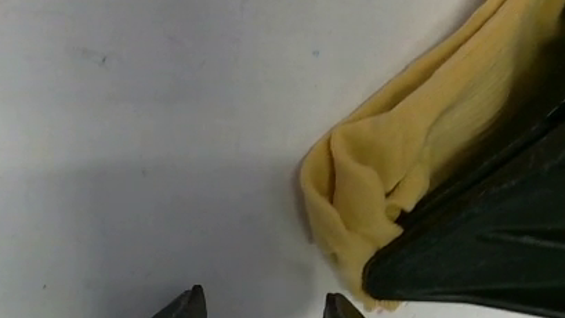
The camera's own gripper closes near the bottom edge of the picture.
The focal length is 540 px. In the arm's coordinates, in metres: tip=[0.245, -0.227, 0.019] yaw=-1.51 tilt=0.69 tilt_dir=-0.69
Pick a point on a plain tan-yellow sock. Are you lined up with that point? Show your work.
Plain tan-yellow sock: pixel (383, 158)
Going straight down, the gripper lands at: (245, 285)
Gap right in the picture ~ 0.034 m
Gap up in the picture ~ 0.037 m
Picture right, in the arm's axes = (cos(yaw), sin(yaw)) = (cos(-1.51), sin(-1.51)) = (0.061, -0.998)
Picture up, in the arm's axes = (-sin(yaw), cos(yaw)) = (0.998, 0.061)
Move = gap right * picture right + gap up * picture up = 0.034 * (0.061, -0.998) + 0.037 * (0.998, 0.061) = (0.039, -0.032) m
Goal = tip + move = (0.245, -0.227) + (0.039, -0.032) = (0.284, -0.259) m
Distance to move = sqrt(0.039**2 + (-0.032)**2) = 0.050 m
Lined up (within 0.02 m)? 0.050 >= 0.02, so no
